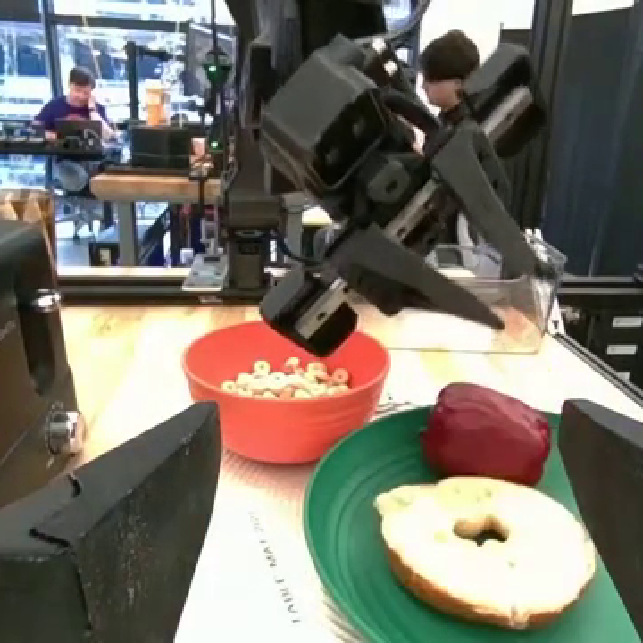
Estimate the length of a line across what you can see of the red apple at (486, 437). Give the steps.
Real span ≈ 7.4 cm
Opposite edges: (429, 418), (544, 457)
Span in pixels = √((544 − 429)² + (457 − 418)²) = 121 px
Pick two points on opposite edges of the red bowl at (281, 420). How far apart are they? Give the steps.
Real span ≈ 12.3 cm
Opposite edges: (194, 400), (383, 382)
Span in pixels = √((383 − 194)² + (400 − 382)²) = 190 px
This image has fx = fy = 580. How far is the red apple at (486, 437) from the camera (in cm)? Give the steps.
Distance = focal length × real span / span in pixels = 580 × 7.4 / 121 = 35.5 cm
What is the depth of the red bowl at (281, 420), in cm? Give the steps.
Distance = focal length × real span / span in pixels = 580 × 12.3 / 190 = 37.5 cm
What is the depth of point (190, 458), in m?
0.089
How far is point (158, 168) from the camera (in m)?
1.939
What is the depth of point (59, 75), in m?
3.403
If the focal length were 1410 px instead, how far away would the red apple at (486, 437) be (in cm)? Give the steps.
Distance = focal length × real span / span in pixels = 1410 × 7.4 / 121 = 86.2 cm
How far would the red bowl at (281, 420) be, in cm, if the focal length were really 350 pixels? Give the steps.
Distance = focal length × real span / span in pixels = 350 × 12.3 / 190 = 22.7 cm
